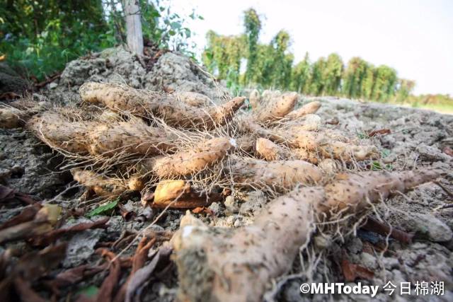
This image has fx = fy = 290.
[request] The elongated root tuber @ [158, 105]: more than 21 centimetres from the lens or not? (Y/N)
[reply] Y.
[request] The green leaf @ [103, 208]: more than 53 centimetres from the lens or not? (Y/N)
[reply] N.
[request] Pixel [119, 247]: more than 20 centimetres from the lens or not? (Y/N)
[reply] Y.
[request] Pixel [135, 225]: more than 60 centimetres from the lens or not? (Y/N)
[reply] N.
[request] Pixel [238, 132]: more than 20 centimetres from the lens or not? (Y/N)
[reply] Y.
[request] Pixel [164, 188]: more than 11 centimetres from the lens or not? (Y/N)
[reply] Y.
